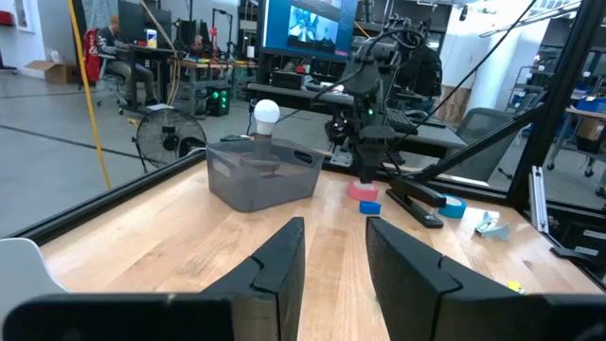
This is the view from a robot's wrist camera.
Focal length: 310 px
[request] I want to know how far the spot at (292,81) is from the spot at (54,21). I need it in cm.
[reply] 562.0 centimeters
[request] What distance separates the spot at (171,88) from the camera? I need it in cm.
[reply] 409.5 centimeters
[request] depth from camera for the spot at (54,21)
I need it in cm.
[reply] 468.5 centimeters
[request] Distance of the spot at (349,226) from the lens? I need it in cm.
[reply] 51.0 centimeters
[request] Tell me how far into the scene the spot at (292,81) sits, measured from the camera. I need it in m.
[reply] 1.098 meters
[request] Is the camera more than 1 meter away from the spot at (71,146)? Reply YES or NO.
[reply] YES
